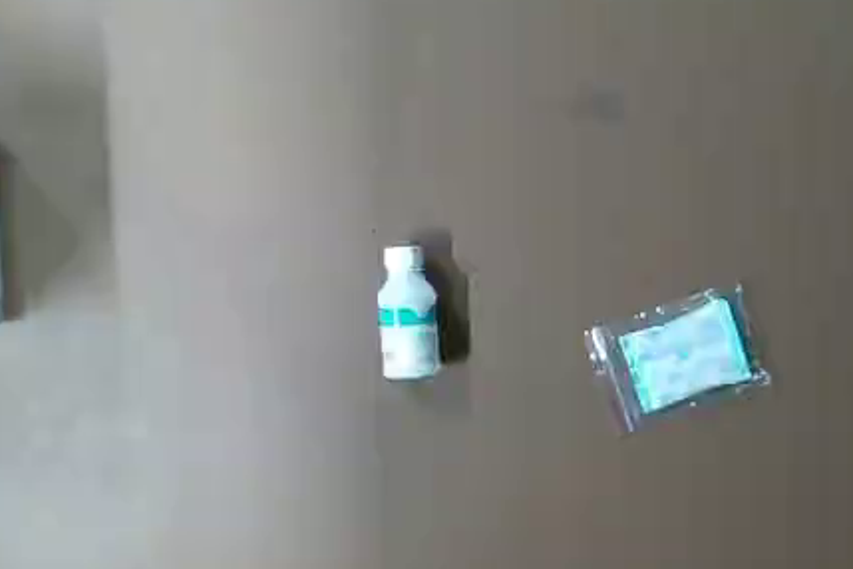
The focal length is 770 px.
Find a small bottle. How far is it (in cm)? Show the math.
Location: (406, 297)
Edges: (404, 245), (412, 378)
Span in pixels = √((412 - 404)² + (378 - 245)²) = 133 px
Real span ≈ 10.0 cm
Depth = focal length · real span / span in pixels = 770 · 10.0 / 133 = 57.9 cm
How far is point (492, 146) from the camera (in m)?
0.60
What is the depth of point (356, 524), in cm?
64.8
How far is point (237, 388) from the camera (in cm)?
63.6
